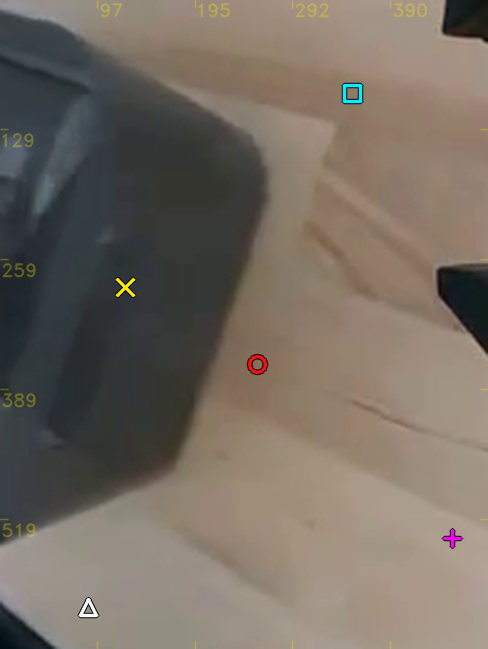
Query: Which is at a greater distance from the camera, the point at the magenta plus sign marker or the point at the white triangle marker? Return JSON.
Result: {"result": "point at the white triangle marker"}
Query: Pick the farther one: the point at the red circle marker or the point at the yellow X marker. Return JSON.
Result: {"result": "point at the red circle marker"}
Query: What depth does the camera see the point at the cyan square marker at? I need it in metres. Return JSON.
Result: {"result_m": 0.233}
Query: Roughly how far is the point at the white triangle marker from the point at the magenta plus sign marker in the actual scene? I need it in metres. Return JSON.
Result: {"result_m": 0.134}
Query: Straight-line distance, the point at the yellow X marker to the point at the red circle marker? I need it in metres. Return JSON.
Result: {"result_m": 0.059}
